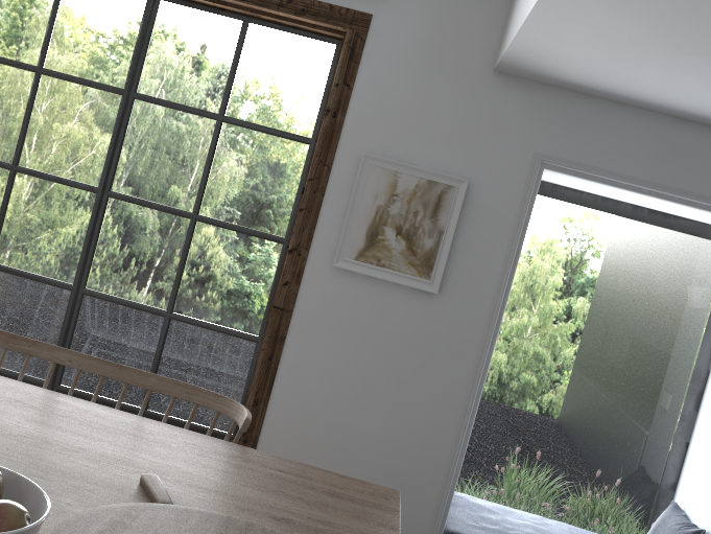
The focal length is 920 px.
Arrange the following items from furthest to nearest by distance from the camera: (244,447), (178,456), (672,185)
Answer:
(672,185) → (244,447) → (178,456)

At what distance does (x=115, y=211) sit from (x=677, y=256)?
2527mm

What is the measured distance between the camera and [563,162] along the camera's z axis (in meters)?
3.67

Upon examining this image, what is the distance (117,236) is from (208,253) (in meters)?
0.40

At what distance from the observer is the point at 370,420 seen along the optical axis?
376cm

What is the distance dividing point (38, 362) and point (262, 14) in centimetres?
177

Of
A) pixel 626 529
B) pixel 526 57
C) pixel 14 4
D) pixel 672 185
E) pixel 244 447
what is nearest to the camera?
pixel 244 447

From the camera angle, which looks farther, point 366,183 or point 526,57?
point 366,183

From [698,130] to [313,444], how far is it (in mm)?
1973

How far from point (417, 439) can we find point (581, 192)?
4.56 feet

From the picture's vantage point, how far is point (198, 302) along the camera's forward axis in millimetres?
3918

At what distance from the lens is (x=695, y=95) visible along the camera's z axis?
3151 millimetres

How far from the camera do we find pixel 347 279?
12.3 feet

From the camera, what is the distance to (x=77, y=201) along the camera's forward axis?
3922mm

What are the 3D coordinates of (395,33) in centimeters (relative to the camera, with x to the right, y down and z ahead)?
(16, -93, 367)

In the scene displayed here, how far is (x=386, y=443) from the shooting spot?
12.3ft

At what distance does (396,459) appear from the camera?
12.4ft

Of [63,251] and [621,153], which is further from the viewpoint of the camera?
[63,251]

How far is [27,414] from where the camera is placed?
2.39 m

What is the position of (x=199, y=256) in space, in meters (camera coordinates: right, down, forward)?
(-0.66, -0.04, 3.91)

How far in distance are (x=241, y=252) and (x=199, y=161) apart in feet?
1.39

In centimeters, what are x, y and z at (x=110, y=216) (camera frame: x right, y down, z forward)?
(-105, -21, 392)

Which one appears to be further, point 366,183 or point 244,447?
point 366,183
